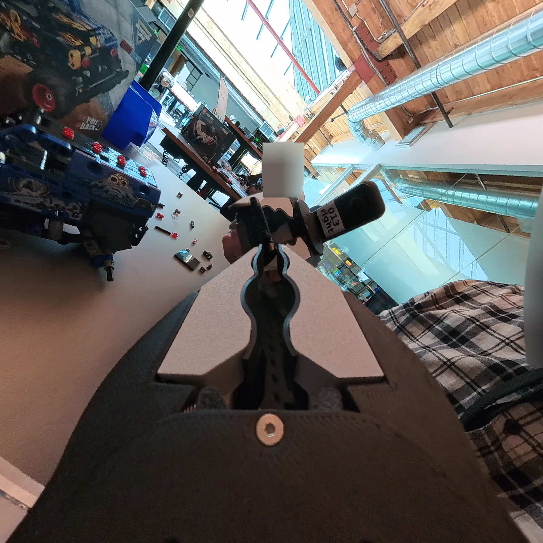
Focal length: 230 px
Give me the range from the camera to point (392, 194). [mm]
approx. 4062 mm
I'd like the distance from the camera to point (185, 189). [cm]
approx. 57.6 cm
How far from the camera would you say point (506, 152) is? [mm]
approx. 2097 mm
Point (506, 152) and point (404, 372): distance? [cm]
approx. 314.9 cm
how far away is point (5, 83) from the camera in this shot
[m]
approx. 0.240 m
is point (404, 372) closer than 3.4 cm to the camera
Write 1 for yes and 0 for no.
0
